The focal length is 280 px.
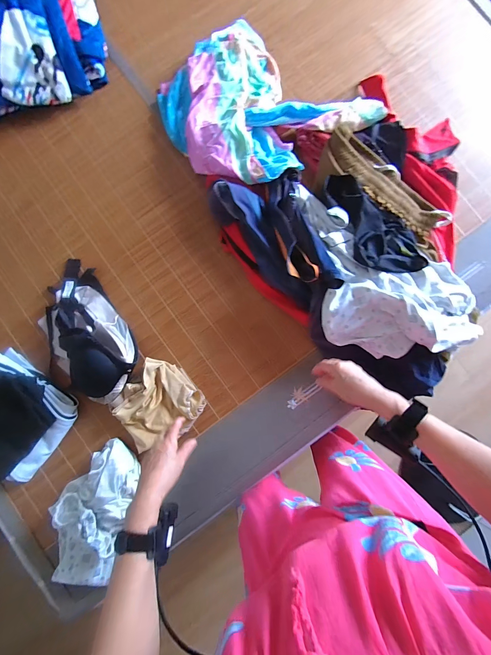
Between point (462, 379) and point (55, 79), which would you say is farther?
point (462, 379)

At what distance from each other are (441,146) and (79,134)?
95.2cm

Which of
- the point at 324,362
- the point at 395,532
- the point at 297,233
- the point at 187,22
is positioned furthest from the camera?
the point at 187,22

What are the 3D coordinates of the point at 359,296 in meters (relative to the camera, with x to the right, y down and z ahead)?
(0.241, -0.065, 0.586)

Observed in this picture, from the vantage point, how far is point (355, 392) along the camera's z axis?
1.445 feet

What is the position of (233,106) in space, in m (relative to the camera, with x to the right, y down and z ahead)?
(-0.030, -0.549, 0.690)

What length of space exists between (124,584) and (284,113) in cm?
93.7

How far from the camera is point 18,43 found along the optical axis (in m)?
0.652

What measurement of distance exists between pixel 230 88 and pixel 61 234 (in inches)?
22.39

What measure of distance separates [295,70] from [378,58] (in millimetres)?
221

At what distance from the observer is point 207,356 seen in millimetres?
691

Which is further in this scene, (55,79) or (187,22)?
(187,22)

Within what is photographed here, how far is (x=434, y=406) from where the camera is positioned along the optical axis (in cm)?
142.2

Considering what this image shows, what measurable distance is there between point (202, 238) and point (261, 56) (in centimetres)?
51.5

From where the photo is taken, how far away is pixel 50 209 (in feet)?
2.399

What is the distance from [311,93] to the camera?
2.496 ft

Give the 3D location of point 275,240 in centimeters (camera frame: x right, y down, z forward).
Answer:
(7.0, -20.6, 65.9)

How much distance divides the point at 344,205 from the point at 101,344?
64.1 cm

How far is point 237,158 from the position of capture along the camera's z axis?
2.148ft

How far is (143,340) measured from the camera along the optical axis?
0.699 meters

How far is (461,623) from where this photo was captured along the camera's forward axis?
178 mm

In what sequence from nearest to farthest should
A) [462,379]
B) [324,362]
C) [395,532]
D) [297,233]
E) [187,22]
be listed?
[395,532] < [324,362] < [297,233] < [187,22] < [462,379]

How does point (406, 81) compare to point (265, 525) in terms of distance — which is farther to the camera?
point (406, 81)
